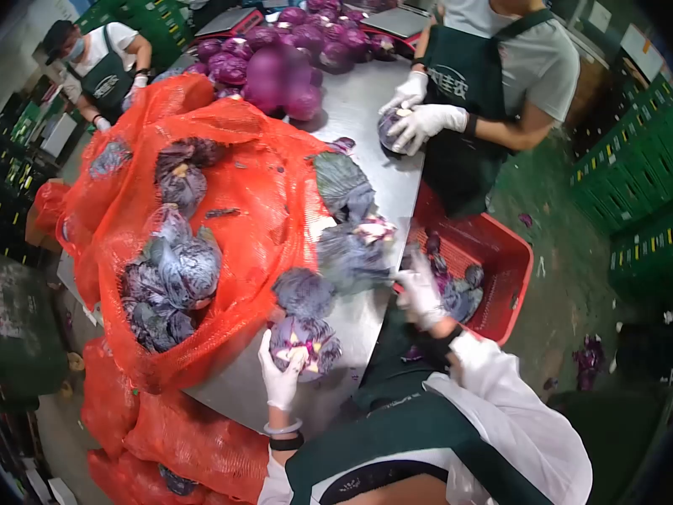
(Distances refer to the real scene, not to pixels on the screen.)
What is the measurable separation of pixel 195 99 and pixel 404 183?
620mm

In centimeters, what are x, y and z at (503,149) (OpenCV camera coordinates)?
(48.0, -28.9, 58.0)

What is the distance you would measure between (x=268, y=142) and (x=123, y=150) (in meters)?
0.411

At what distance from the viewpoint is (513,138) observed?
1.488ft

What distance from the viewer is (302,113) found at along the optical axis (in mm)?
646

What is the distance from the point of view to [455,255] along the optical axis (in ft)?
3.588

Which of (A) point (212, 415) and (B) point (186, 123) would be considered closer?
(B) point (186, 123)

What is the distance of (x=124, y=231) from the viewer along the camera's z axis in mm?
472

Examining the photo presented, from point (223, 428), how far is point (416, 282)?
2.479ft

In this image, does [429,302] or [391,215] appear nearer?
[429,302]

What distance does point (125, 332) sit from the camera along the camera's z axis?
41.0 centimetres

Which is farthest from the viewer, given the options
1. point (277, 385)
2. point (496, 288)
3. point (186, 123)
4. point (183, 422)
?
point (496, 288)

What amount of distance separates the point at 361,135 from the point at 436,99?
0.251m

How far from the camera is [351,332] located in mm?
547

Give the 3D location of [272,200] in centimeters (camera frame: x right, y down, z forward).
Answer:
(-15.9, -13.1, 62.7)

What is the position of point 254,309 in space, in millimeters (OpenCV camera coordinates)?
(-174, 122, 526)

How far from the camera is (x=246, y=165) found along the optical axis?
666 millimetres

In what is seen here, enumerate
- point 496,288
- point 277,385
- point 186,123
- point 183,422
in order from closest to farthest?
point 277,385, point 186,123, point 183,422, point 496,288

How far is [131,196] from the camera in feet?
1.454

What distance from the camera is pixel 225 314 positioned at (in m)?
0.516

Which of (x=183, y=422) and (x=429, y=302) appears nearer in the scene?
(x=429, y=302)

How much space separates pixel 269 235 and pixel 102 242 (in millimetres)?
447

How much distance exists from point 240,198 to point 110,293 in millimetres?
418
